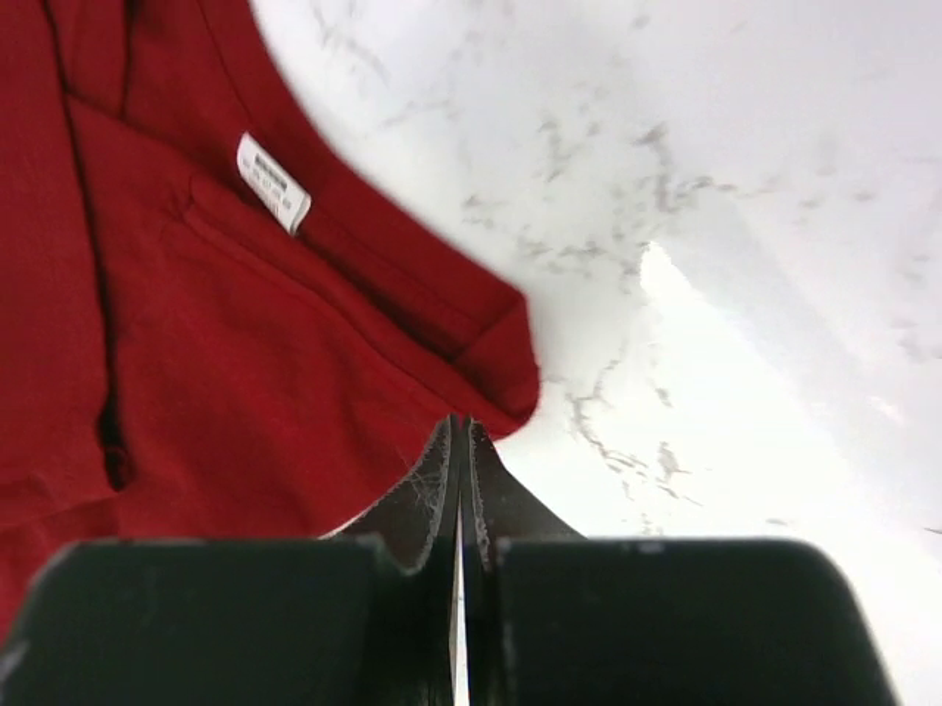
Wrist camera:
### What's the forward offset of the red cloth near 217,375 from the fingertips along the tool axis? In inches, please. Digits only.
1.8

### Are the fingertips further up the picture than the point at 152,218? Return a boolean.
false

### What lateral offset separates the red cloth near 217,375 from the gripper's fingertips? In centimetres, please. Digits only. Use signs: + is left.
8.6

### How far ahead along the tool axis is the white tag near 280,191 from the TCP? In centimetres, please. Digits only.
7.4

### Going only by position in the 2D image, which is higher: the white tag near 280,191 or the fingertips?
the white tag near 280,191

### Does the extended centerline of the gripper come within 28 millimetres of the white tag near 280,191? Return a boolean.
false

